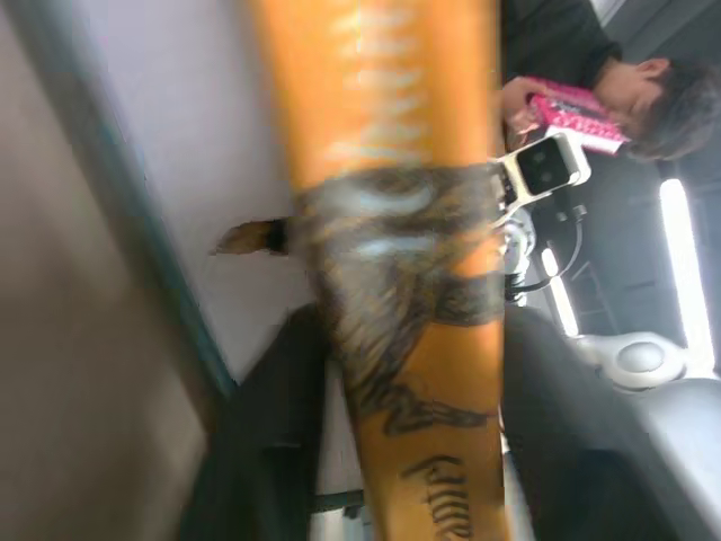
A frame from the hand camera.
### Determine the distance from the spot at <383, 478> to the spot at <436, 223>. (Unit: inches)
1.7

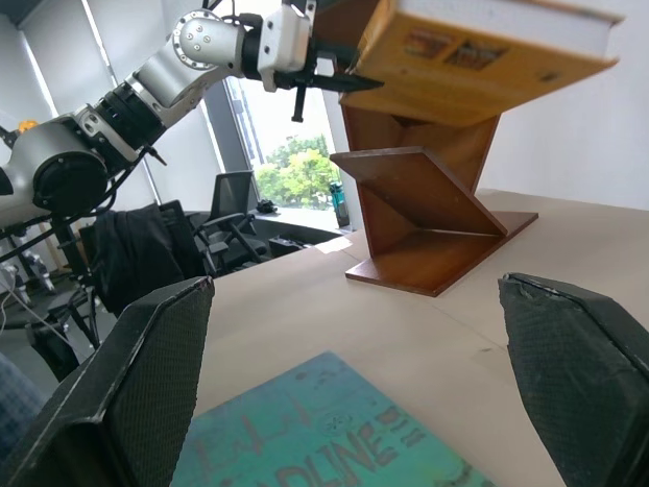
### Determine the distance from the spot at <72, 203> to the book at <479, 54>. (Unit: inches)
15.1

